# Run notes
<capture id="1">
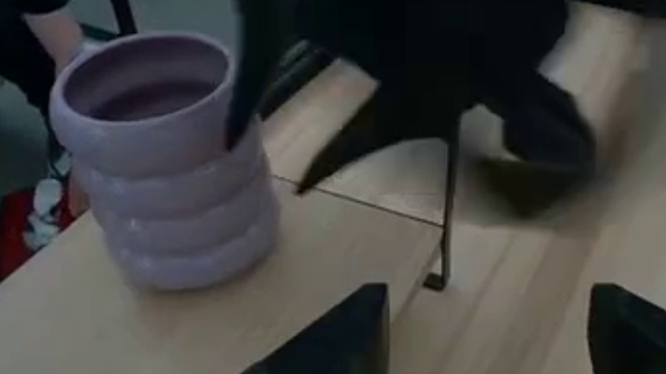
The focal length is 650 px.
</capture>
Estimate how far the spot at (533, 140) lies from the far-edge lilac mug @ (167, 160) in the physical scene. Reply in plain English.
A straight line from the far-edge lilac mug @ (167, 160) to the spot at (533, 140) would be 15.4 centimetres long.
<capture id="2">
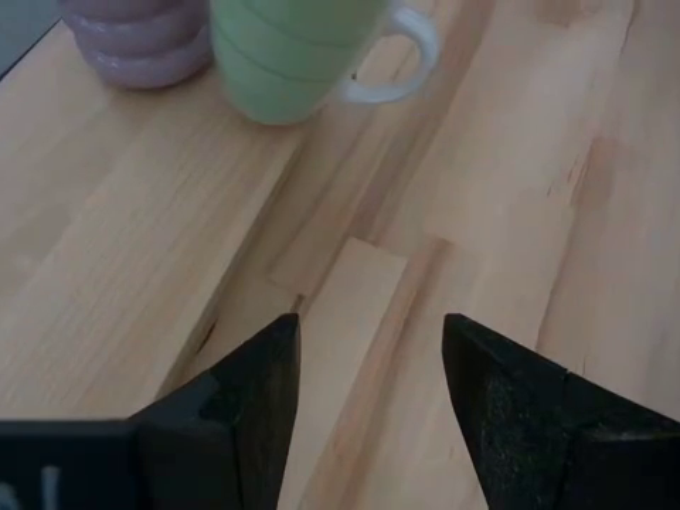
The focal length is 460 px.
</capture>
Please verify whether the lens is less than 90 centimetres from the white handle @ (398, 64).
yes
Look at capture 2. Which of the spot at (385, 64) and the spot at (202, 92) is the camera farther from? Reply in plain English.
Out of the spot at (385, 64) and the spot at (202, 92), the one further from the camera is the spot at (385, 64).
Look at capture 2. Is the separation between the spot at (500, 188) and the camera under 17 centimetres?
no
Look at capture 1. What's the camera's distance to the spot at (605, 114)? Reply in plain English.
The range from the camera to the spot at (605, 114) is 50.4 centimetres.
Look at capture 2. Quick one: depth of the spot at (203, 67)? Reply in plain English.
From the lens, the spot at (203, 67) is about 29.7 centimetres away.
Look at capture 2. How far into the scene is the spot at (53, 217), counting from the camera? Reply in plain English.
The camera's distance to the spot at (53, 217) comes out to 25.3 centimetres.
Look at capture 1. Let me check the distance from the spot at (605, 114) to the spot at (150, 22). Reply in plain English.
Measured point to point, the spot at (605, 114) and the spot at (150, 22) are 236.7 centimetres apart.
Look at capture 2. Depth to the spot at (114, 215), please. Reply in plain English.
In camera coordinates, the spot at (114, 215) has a depth of 25.5 centimetres.
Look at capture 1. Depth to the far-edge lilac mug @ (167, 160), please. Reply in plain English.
Measured from the camera, the far-edge lilac mug @ (167, 160) is 28.6 centimetres away.
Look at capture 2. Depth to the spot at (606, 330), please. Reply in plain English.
The camera is separated from the spot at (606, 330) by 29.0 centimetres.
